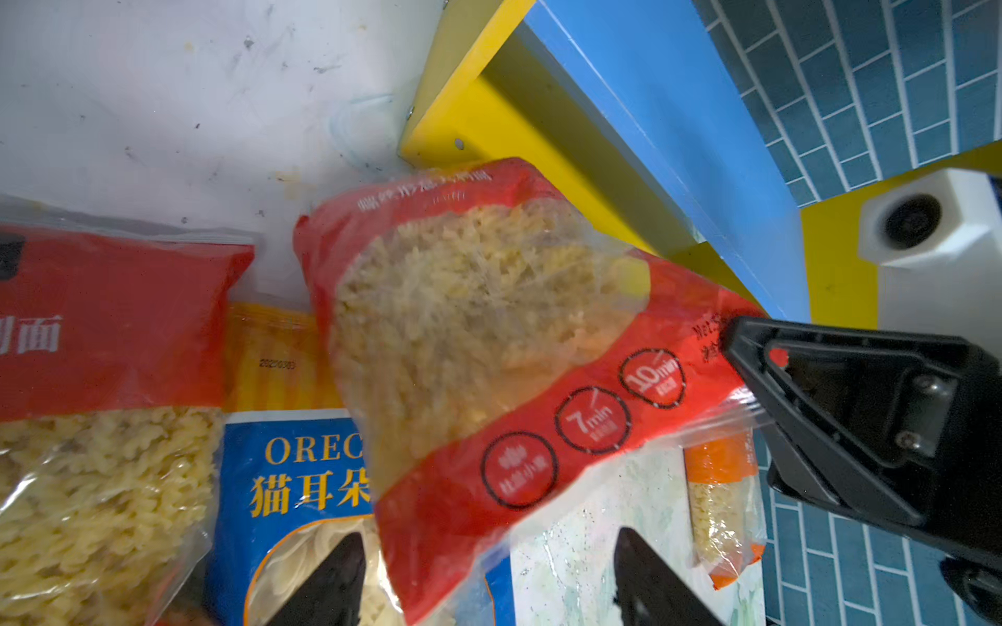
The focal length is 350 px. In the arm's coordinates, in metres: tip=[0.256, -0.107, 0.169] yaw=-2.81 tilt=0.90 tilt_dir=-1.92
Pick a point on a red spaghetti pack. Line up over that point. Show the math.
Red spaghetti pack: pixel (523, 346)
Where the gripper would land: (444, 526)
Gap right in the picture ~ 0.027 m
Gap up in the picture ~ 0.054 m
Picture right, in the arm's axes = (cos(yaw), sin(yaw)) = (cos(-2.81), sin(-2.81)) = (-0.946, -0.326)
Picture up, in the arm's axes = (-sin(yaw), cos(yaw)) = (0.326, -0.946)
Move = gap right * picture right + gap up * picture up = 0.027 * (-0.946, -0.326) + 0.054 * (0.326, -0.946) = (-0.008, -0.060) m
New position = tip + move = (0.256, -0.107) + (-0.008, -0.060) = (0.248, -0.167) m
Distance to move = sqrt((-0.008)**2 + (-0.060)**2) = 0.061 m
Already lined up (within 0.02 m)? 0.061 >= 0.02, so no
